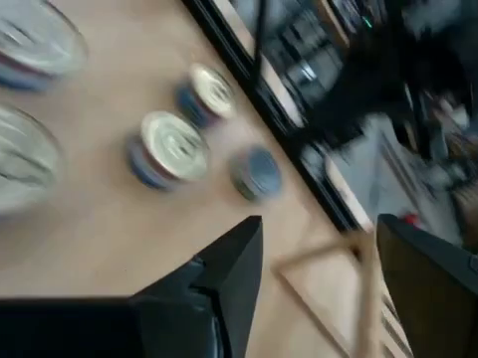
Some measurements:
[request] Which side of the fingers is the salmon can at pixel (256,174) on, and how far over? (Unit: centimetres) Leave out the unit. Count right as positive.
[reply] -5.0
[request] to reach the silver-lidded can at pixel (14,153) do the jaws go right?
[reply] no
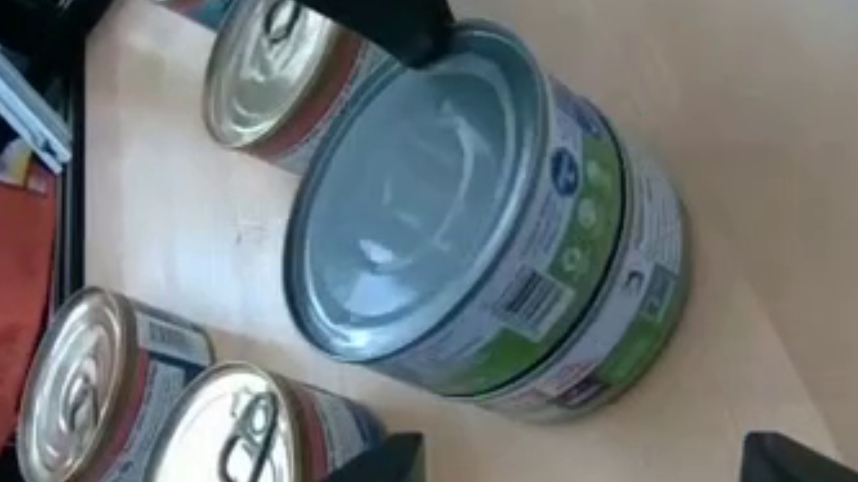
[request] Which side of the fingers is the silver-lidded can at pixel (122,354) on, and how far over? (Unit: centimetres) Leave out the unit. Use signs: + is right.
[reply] -16.1
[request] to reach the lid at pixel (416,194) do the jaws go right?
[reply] no
